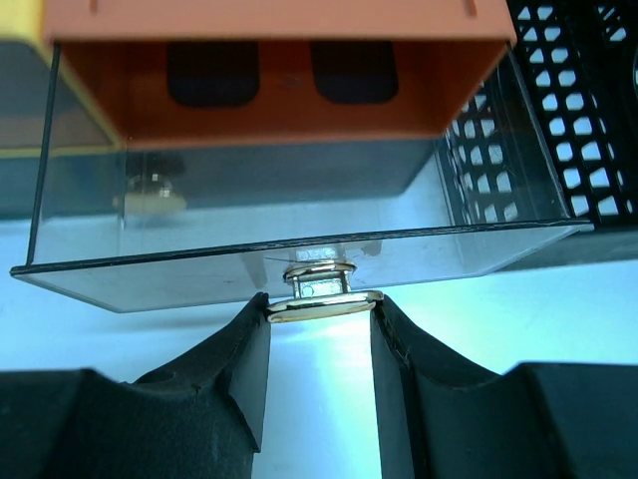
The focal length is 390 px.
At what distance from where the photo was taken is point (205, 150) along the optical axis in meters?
0.200

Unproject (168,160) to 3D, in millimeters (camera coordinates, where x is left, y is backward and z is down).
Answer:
(81, -205, -43)

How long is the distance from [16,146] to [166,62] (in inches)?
3.13

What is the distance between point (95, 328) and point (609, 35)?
47.8cm

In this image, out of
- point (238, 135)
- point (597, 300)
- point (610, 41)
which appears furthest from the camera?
point (610, 41)

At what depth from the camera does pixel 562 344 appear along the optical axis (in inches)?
10.57

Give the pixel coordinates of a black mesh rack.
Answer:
(589, 120)

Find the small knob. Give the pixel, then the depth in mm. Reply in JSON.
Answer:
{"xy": [319, 291], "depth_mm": 130}

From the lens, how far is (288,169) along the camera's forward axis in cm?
23.1

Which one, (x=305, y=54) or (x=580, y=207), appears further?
(x=580, y=207)

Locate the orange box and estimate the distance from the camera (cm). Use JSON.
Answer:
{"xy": [279, 89], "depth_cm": 20.1}

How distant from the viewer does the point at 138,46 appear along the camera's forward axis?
19.2 centimetres

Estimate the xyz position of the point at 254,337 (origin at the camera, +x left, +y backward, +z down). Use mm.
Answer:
(18, -102, 25)

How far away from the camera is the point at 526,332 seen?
0.268m

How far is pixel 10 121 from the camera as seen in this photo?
16.3 cm

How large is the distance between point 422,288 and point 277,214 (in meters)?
0.113

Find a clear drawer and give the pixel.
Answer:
(199, 259)

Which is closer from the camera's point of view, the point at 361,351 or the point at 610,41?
the point at 361,351

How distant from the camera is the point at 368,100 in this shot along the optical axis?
206 mm

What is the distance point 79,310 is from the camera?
0.795 ft

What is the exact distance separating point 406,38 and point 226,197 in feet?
0.513
